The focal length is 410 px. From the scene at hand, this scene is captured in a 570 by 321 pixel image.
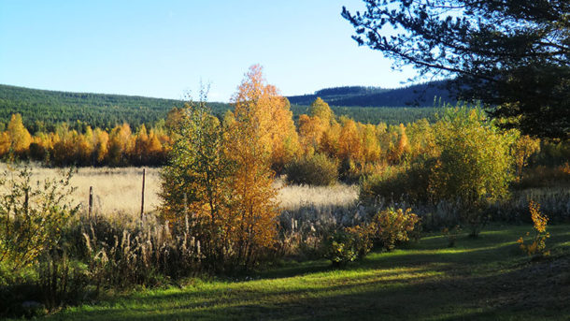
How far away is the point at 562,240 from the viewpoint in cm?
1145

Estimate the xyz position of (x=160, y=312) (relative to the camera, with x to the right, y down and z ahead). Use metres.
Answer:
(-2.03, 2.46, 6.62)

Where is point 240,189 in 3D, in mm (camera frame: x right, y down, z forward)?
(-1055, 689, 9695)

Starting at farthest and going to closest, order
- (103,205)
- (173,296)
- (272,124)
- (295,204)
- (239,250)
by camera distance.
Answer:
(272,124), (295,204), (103,205), (239,250), (173,296)

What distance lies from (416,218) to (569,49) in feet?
20.7

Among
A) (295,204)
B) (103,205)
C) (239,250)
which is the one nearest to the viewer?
(239,250)

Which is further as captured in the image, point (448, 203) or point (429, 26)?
point (448, 203)

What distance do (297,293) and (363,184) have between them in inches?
489

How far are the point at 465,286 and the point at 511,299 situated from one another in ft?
3.51

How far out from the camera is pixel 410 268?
31.6ft

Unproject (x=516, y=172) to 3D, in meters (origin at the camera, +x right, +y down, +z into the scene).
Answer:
(17.94, 0.94, 31.64)

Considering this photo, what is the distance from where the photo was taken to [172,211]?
1040cm

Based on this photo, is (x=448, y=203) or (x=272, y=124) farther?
(x=272, y=124)

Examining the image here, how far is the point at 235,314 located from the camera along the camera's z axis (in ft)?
21.4

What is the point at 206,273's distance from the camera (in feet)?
29.2

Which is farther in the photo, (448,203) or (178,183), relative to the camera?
(448,203)

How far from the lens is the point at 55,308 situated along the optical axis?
21.6ft

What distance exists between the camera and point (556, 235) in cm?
1238

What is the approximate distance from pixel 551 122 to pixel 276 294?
20.5 feet

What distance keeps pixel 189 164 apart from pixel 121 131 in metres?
64.0

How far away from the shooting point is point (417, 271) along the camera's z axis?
926cm

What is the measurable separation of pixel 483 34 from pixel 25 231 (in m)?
9.33

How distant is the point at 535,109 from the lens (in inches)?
310
